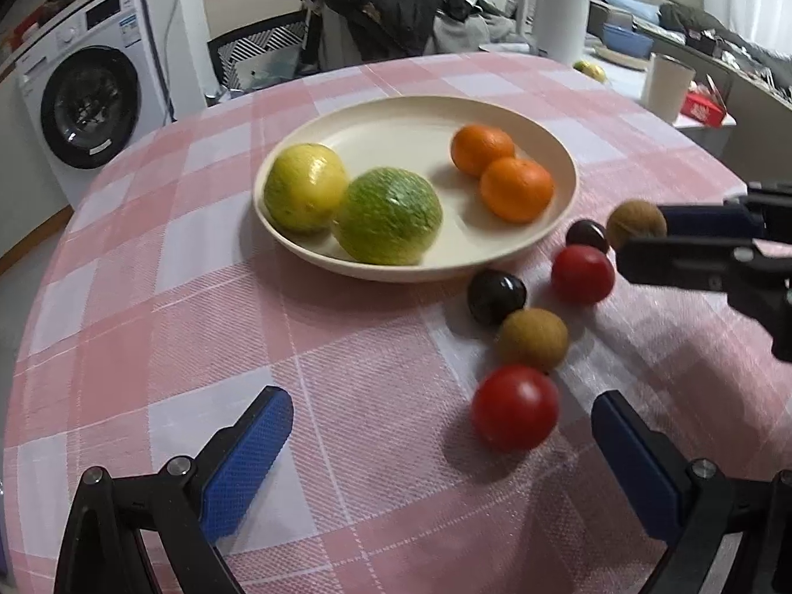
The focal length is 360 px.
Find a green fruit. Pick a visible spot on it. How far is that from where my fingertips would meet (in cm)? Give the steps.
Where the fingertips would meet: at (440, 380), depth ≈ 13.1 cm
Green fruit: at (387, 216), depth ≈ 16.4 cm
Forward = object depth - fingertip depth = 16.4 - 13.1 = 3.3 cm
Right of the fingertips ≈ -2.5 cm
Down from the fingertips ≈ -6.7 cm
Straight-line distance = √(forward² + right² + down²) = √(3.3² + (-2.5)² + (-6.7)²) = 7.9 cm
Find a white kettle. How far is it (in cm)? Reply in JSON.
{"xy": [559, 17], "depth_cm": 73.7}
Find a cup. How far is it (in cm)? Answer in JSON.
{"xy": [668, 87], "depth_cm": 57.3}
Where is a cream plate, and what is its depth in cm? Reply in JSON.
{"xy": [392, 113], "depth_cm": 30.6}
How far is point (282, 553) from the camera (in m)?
0.107
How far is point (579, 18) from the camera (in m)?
0.736
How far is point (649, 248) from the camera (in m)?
0.116
